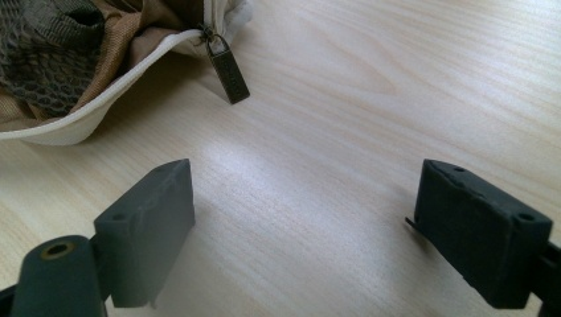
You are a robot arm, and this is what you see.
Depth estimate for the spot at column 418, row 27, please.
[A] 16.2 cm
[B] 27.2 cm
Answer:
A
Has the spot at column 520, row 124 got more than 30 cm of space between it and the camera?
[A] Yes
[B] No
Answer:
B
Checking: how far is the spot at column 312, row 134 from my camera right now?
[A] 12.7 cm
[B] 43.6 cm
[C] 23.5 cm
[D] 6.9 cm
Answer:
A
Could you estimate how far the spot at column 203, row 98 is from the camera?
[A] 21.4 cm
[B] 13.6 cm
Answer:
B
